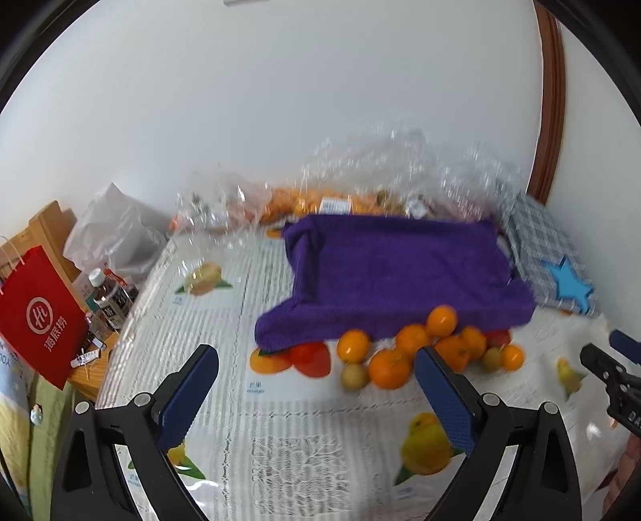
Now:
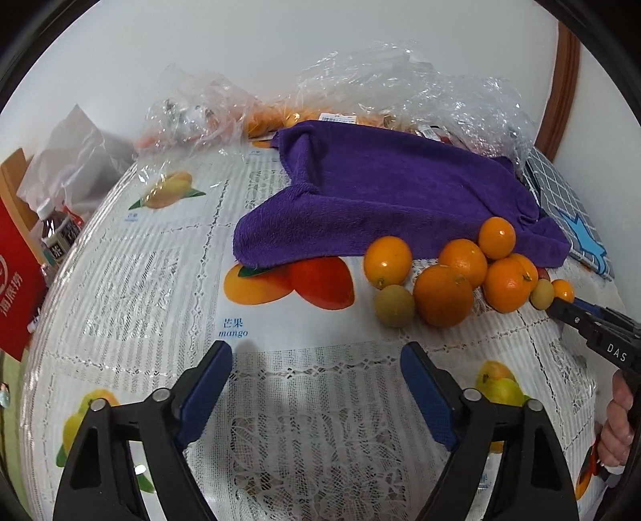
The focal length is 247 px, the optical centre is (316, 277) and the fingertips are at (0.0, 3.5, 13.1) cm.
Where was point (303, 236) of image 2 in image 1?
[299, 329]
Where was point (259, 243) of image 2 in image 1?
[270, 334]
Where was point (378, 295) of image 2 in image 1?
[345, 369]
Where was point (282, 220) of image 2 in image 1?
[284, 321]
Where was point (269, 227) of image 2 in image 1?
[276, 325]
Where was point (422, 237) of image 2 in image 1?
[383, 325]
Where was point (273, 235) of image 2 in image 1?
[279, 329]
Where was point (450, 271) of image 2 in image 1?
[394, 353]
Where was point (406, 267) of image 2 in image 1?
[363, 350]
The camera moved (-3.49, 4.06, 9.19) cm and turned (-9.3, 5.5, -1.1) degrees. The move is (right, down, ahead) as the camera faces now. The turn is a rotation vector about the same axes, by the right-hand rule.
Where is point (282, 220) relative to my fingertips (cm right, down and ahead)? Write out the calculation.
In image 1: (284, 321)
Lens distortion: small
Corrected for the turn = (284, 321) rotated by (9.3, -5.5, 1.1) degrees = (260, 280)
Shift in y = 280 - 220 = 60 px
Pixels from centre = 280 - 277 = 3 px
Depth = (focal length × move down - pixels from centre × move ahead) / shift = (247 × 4.06 - 3 × 9.19) / 60 = (1002.82 - 27.57) / 60 = 975.25 / 60 = 16.3 cm
Right of the camera = (x - centre x) × depth / focal length = (282 - 316) × 16.3 / 247 = -2.2 cm
Down from the camera = (y - centre y) × depth / focal length = (220 - 277) × 16.3 / 247 = -3.8 cm
From the fingertips = (right, down, depth) - fingertips = (-2.2, -3.8, 16.3) - (0.0, 3.5, 13.1) = (-2.2, -7.3, 3.2) cm
Would the fingertips close on that exact spot? no
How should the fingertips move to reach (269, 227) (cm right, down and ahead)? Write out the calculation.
In image 1: (276, 325)
Lens distortion: small
Corrected for the turn = (276, 325) rotated by (9.3, -5.5, 1.1) degrees = (252, 284)
Shift in y = 284 - 227 = 57 px
Pixels from centre = 284 - 277 = 7 px
Depth = (focal length × move down - pixels from centre × move ahead) / shift = (247 × 4.06 - 7 × 9.19) / 57 = (1002.82 - 64.33) / 57 = 938.49 / 57 = 16.5 cm
Right of the camera ≈ -3.3 cm
Down from the camera ≈ -3.5 cm
From the fingertips = (right, down, depth) - fingertips = (-3.3, -3.5, 16.5) - (0.0, 3.5, 13.1) = (-3.3, -7.0, 3.4) cm
Would the fingertips close on that exact spot? no
